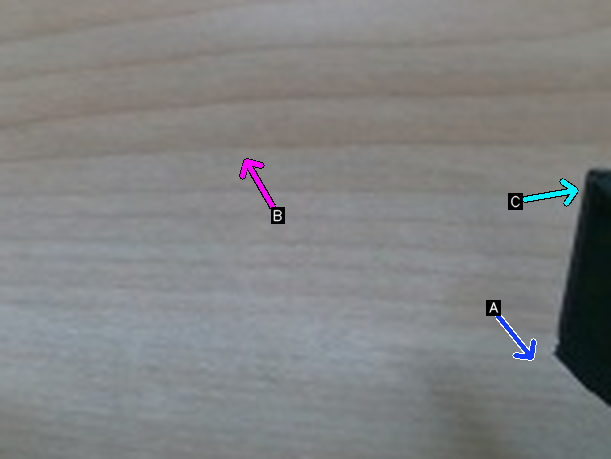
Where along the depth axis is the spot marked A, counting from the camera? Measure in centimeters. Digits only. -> 13.0
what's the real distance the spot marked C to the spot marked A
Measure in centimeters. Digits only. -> 3.1
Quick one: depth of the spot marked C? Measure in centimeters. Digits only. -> 14.4
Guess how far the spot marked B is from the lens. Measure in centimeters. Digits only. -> 13.8
